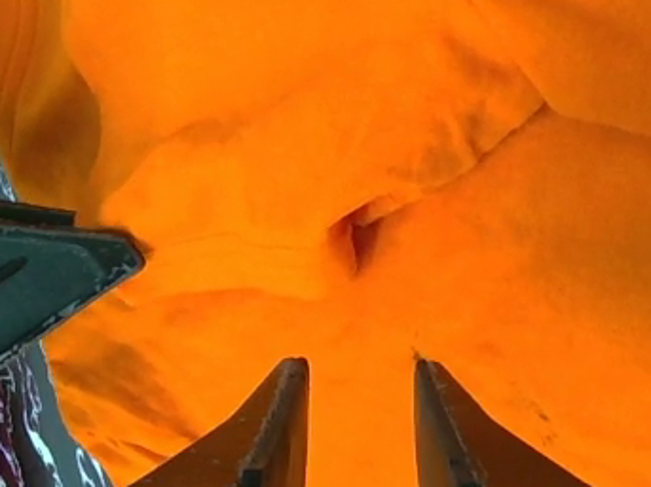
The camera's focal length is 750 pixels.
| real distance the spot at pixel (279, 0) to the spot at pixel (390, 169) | 53 mm |
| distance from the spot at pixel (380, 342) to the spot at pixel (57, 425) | 250 mm |
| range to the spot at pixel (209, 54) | 217 mm |
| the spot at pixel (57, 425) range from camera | 392 mm |
